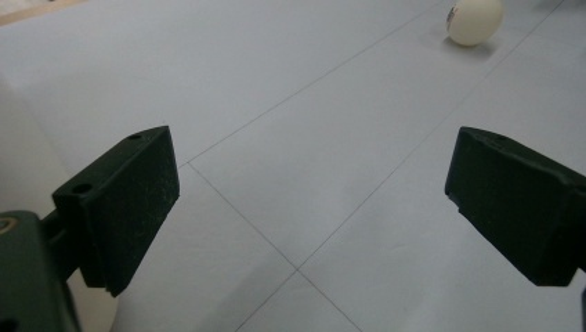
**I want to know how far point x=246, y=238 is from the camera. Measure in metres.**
Roughly 0.139 m

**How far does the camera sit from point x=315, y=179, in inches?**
Roughly 6.4 in

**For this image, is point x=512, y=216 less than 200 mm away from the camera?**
Yes

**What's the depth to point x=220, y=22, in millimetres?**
Roughly 290 mm

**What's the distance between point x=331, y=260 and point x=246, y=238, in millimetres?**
Roughly 40 mm

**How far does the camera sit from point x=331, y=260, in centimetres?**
Roughly 13.2 cm

